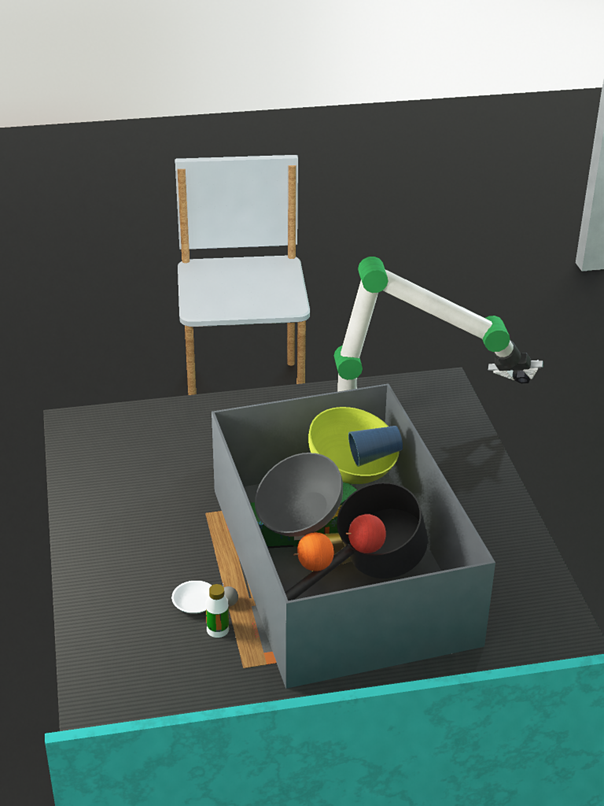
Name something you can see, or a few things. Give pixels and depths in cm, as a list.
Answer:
- cup (374, 444): 266.9 cm
- pot (397, 541): 259.9 cm

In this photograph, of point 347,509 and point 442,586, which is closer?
point 442,586

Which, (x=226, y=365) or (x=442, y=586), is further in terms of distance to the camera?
(x=226, y=365)

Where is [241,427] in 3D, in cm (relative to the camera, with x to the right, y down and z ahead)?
(-13.2, 5.4, 278.0)

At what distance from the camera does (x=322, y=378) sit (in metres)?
4.804

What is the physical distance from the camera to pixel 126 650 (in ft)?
8.113

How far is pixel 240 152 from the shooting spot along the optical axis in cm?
643.0

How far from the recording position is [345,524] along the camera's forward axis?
2.599 m

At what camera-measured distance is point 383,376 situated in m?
3.243

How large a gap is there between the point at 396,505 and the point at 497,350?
0.468 meters

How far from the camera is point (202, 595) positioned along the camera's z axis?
102.04 inches

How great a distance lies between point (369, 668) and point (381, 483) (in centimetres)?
37.4

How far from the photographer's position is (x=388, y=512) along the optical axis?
2.647m

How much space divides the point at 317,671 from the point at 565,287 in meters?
3.313

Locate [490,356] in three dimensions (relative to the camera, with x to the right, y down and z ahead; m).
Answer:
(0.726, -0.180, 4.942)

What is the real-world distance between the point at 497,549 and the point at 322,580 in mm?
385

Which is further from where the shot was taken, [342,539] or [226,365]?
[226,365]

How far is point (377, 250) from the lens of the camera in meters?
5.615
